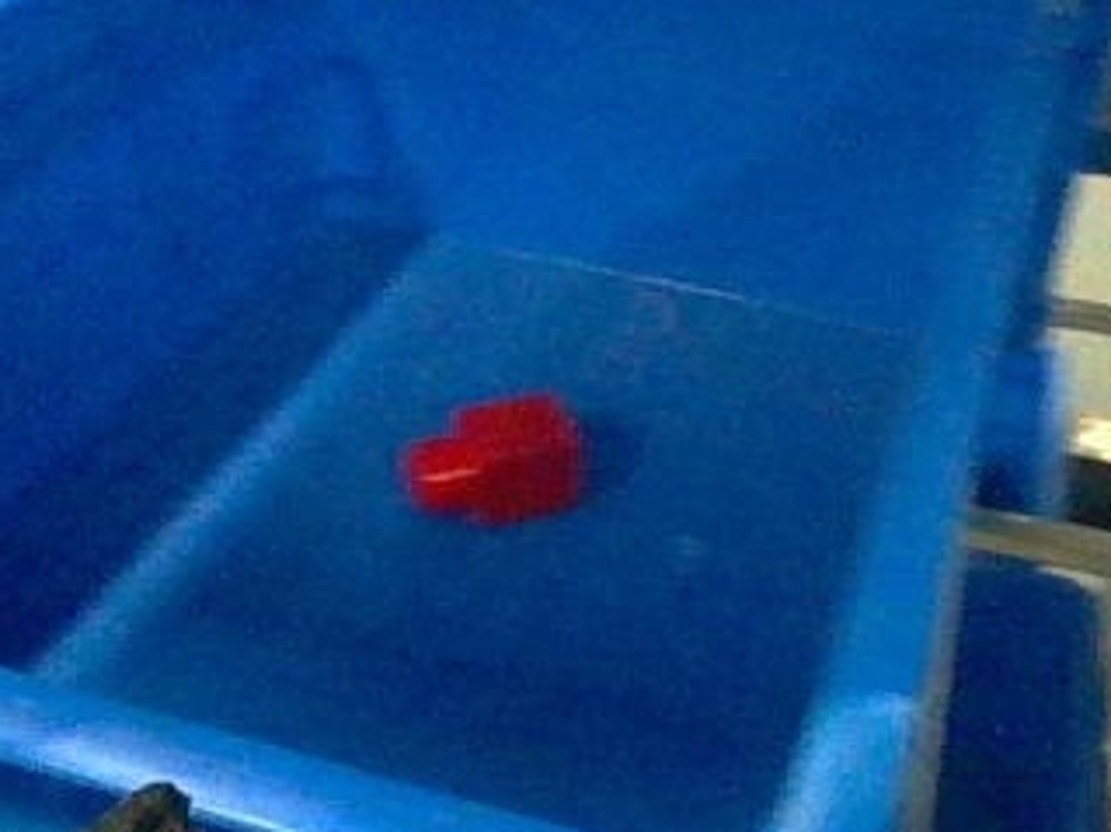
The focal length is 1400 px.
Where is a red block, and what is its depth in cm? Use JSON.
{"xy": [489, 454], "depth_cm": 49.1}
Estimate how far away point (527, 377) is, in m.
0.568
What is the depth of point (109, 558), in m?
0.470
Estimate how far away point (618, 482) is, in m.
0.523
